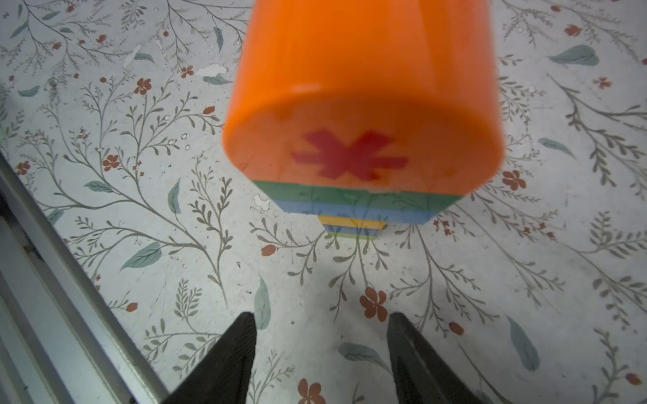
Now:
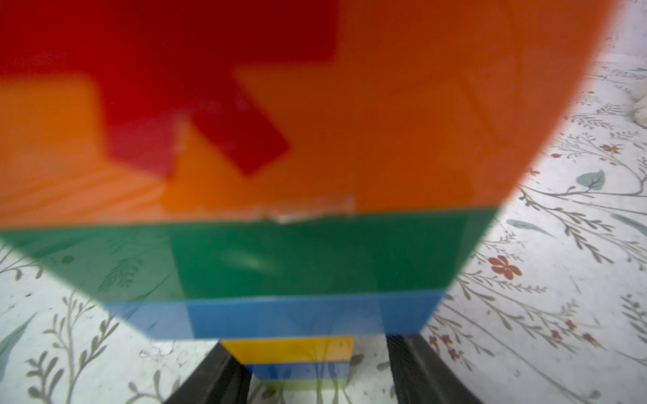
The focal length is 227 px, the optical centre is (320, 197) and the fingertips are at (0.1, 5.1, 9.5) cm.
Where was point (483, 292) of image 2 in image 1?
[486, 196]
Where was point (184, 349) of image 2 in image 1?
[275, 208]
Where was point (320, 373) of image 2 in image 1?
[359, 231]
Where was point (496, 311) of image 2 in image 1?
[490, 210]
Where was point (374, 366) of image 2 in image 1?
[393, 231]
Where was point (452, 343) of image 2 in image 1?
[449, 226]
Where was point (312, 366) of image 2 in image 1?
[355, 228]
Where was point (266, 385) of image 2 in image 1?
[327, 233]
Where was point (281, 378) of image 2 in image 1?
[335, 231]
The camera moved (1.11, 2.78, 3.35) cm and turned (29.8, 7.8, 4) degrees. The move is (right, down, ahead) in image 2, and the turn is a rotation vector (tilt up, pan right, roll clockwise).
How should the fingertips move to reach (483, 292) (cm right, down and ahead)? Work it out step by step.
Match in image 1: (486, 196)
Lens distortion: small
With the camera's turn undone = (486, 196) rotated by (-29.8, -7.8, -4) degrees = (463, 308)
Disparity in x = 463 - 483 = -20 px
Pixels from centre = 463 - 320 = 143 px
Depth = (focal length * move right - pixels from centre * move ahead) / disparity = (227 * 1.11 - 143 * 3.35) / (-20) = (251.97 - 479.05) / (-20) = -227.08 / (-20) = 11.4 cm
Right of the camera: about 8.2 cm
Down from the camera: about 4.4 cm
From the fingertips = (right, down, depth) - fingertips = (8.2, 4.4, 11.4) - (0.1, 5.1, 9.5) = (8.1, -0.7, 1.9) cm
Would closing now pinch that exact spot? no
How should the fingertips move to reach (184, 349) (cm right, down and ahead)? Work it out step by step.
Match in image 1: (275, 208)
Lens distortion: small
With the camera's turn undone = (275, 208) rotated by (-29.8, -7.8, -4) degrees = (235, 351)
Disparity in x = 235 - 184 = 51 px
Pixels from centre = 235 - 320 = -85 px
Depth = (focal length * move right - pixels from centre * move ahead) / disparity = (227 * 1.11 - (-85) * 3.35) / 51 = (251.97 - (-284.75)) / 51 = 536.72 / 51 = 10.5 cm
Right of the camera: about -6.4 cm
Down from the camera: about 6.6 cm
From the fingertips = (right, down, depth) - fingertips = (-6.4, 6.6, 10.5) - (0.1, 5.1, 9.5) = (-6.5, 1.5, 1.0) cm
Would closing now pinch that exact spot? no
